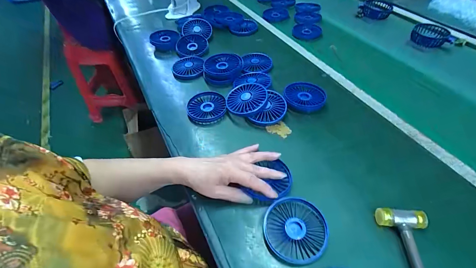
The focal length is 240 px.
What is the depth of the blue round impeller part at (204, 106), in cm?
51.8
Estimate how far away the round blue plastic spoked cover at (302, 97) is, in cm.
52.2
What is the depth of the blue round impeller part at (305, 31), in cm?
75.6
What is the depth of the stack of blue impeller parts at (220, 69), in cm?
58.6
